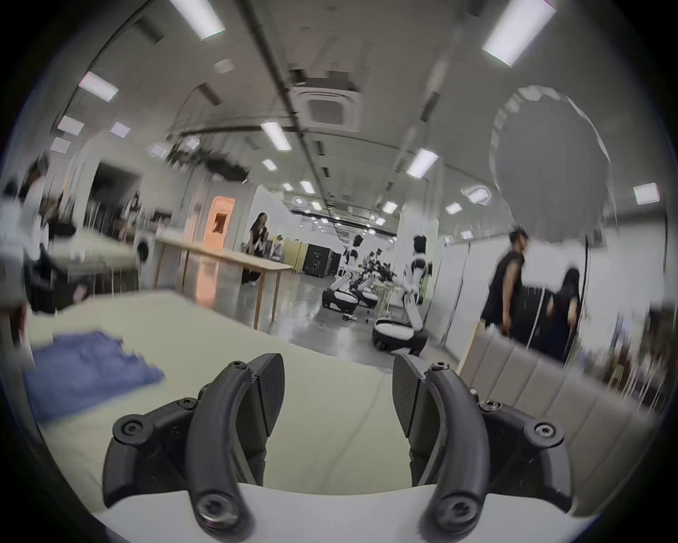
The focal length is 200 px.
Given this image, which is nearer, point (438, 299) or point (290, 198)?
point (438, 299)

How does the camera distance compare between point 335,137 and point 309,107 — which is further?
point 335,137

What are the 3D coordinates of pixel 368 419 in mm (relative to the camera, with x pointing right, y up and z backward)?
(102, -512, -567)

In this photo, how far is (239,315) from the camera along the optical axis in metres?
2.37

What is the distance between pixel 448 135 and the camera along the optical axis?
4.24 meters

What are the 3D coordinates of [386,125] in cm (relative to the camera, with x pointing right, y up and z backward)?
(136.7, 421.1, -468.6)

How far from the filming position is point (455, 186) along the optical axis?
6483 mm

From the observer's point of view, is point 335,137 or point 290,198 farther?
point 290,198

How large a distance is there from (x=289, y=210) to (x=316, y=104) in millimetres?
6634

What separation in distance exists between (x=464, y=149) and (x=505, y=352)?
6.35 meters

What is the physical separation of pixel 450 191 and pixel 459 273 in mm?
5510

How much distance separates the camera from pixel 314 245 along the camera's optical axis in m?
8.35

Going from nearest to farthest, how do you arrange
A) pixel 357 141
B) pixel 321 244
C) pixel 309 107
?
pixel 309 107 < pixel 357 141 < pixel 321 244

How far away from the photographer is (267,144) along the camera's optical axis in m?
6.96

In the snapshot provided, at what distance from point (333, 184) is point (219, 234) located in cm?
552.8

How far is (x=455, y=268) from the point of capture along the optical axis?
10.732 ft

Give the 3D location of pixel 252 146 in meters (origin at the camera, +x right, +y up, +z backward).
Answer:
(-3.889, 5.586, -7.307)

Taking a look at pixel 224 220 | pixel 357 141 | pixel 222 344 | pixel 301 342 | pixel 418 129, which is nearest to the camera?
pixel 222 344

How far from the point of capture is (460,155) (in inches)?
191.38

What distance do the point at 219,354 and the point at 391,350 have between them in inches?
82.39

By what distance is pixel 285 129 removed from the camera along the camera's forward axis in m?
3.73

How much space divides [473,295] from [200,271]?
555.2 centimetres

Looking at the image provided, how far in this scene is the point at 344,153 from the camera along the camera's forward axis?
680.9 cm
